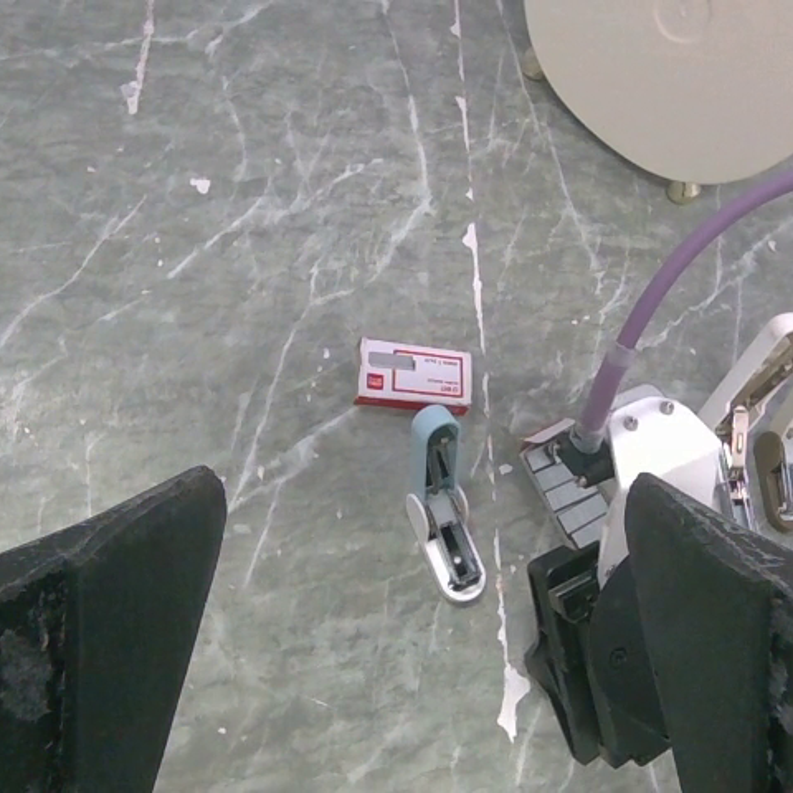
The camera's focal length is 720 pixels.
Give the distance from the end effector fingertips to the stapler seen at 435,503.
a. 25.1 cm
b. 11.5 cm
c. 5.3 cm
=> a
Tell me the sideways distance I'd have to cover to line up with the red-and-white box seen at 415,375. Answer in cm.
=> 1.7 cm to the left
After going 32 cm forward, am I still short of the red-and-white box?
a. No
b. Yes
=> a
